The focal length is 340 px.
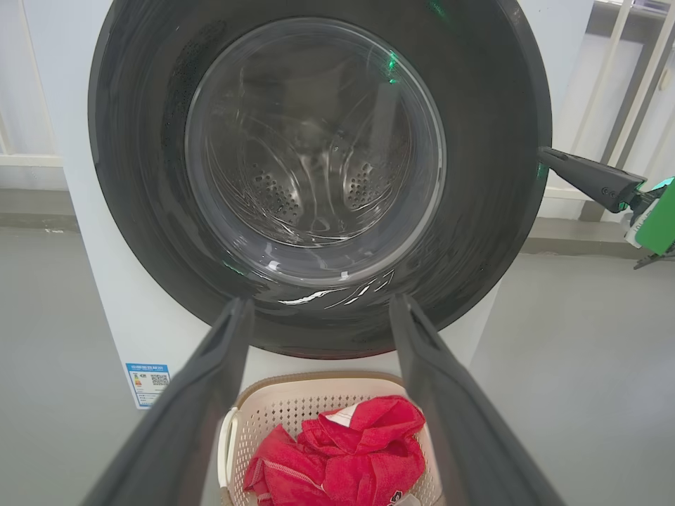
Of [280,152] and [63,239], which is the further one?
[63,239]

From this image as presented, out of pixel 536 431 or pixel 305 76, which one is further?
pixel 536 431

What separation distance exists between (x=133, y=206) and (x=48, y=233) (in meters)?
1.21

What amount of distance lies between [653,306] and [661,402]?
20.27 inches

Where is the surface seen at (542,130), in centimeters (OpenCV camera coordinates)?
(20.4, -12.1, 34.3)

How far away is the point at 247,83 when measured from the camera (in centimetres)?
40.3

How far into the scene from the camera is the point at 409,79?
1.261ft

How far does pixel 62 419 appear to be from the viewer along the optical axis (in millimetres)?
604

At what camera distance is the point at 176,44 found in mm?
346

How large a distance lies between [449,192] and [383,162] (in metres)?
0.09

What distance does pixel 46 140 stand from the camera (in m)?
1.25

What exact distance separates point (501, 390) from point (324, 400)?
1.408 feet

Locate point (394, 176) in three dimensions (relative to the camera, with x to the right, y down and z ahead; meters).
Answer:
(0.076, -0.100, 0.460)

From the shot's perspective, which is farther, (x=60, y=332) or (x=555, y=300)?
(x=555, y=300)

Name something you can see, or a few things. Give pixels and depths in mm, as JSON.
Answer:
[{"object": "door", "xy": [496, 140], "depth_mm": 380}]

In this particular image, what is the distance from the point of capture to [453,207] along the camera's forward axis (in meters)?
0.42

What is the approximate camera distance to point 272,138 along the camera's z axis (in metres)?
0.45

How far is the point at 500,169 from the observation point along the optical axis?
0.39 meters
